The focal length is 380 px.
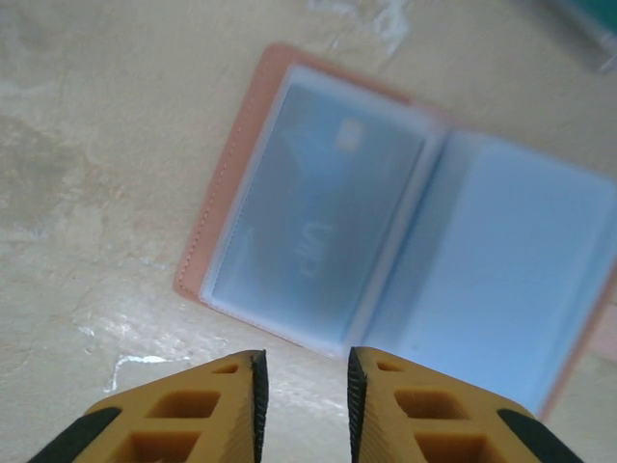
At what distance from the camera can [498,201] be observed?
0.457ft

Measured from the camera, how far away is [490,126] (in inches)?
5.80

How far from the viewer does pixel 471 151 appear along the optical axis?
5.56 inches

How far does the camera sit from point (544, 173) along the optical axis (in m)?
0.137

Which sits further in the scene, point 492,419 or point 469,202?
point 469,202

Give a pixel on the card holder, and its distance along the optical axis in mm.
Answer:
(227,184), 151 mm

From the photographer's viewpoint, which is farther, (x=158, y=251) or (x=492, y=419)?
(x=158, y=251)

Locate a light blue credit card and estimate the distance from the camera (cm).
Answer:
(318, 213), 14.5 cm

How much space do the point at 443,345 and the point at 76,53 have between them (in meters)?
0.184

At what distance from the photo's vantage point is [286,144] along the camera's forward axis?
14.3 centimetres

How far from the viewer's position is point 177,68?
14.8cm

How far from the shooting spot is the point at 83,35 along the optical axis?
0.485ft

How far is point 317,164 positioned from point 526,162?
0.076m

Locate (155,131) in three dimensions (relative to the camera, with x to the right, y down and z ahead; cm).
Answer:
(-6.0, -3.9, 15.0)

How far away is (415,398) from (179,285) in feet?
0.365

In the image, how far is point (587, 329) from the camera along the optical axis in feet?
0.494

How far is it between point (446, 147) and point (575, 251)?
0.204 feet

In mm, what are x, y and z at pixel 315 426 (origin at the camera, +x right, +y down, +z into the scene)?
(4, 83, 159)
